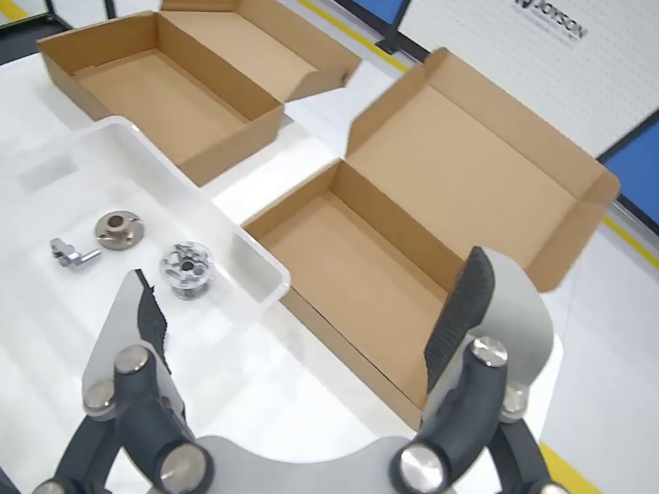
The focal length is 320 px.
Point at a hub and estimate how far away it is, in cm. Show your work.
Position in the image: (120, 228)
Opposite edges: (112, 211), (125, 249)
Span in pixels = √((125 - 112)² + (249 - 211)²) = 40 px
Actual span ≈ 4.9 cm
Distance = focal length × actual span / span in pixels = 320 × 4.9 / 40 = 39.2 cm
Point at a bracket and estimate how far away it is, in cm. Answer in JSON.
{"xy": [74, 255], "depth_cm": 34.9}
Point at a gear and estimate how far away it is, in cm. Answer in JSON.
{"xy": [188, 269], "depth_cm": 36.0}
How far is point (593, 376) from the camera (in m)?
1.137
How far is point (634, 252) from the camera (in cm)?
157.9
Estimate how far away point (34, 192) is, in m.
0.357
